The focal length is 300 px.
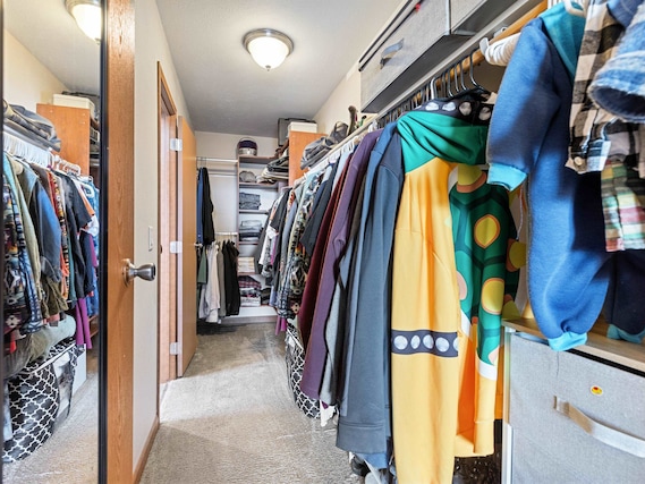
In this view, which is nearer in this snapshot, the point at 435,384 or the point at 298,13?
the point at 435,384

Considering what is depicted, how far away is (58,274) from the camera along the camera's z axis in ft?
1.96

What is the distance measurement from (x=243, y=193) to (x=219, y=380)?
7.17ft

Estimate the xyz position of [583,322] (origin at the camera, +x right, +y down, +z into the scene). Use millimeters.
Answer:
(459, 142, 556)

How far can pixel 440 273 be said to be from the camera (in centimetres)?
75

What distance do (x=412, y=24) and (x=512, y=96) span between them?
68 cm

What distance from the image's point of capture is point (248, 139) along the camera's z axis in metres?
3.72

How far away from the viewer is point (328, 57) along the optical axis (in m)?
2.23

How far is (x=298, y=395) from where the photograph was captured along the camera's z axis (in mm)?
1878

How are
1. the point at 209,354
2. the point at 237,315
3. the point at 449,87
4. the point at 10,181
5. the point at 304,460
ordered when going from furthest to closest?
the point at 237,315 → the point at 209,354 → the point at 304,460 → the point at 449,87 → the point at 10,181

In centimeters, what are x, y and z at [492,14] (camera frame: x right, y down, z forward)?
(43, -57, 78)

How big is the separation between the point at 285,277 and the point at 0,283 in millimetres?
1306

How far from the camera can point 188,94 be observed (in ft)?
9.11

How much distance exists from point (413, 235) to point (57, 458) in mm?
904

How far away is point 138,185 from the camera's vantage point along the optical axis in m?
1.32

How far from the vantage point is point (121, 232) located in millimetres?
884

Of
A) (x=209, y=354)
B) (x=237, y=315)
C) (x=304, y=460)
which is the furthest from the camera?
(x=237, y=315)

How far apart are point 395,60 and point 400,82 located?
75mm

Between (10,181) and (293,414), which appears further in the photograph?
(293,414)

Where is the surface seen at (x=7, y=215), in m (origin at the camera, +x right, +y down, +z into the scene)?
(-0.48, -0.04, 0.44)

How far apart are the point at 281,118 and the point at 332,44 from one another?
53.0 inches

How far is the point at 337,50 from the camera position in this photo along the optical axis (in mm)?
2148
